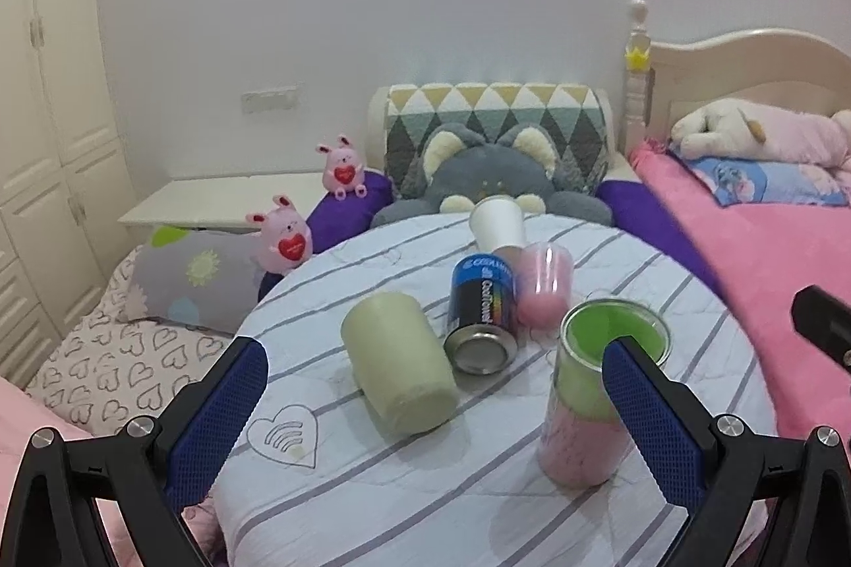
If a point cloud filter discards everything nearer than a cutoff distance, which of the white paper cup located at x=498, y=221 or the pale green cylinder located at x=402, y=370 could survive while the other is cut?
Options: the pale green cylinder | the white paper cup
the white paper cup
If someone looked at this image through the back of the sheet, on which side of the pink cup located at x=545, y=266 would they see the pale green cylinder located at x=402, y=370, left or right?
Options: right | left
right
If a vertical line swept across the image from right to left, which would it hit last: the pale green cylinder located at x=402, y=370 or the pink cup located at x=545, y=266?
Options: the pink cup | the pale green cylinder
the pale green cylinder
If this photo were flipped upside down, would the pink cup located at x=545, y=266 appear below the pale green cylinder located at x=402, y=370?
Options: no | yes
yes
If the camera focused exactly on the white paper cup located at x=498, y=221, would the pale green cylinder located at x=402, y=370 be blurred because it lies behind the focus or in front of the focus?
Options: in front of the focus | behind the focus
in front of the focus
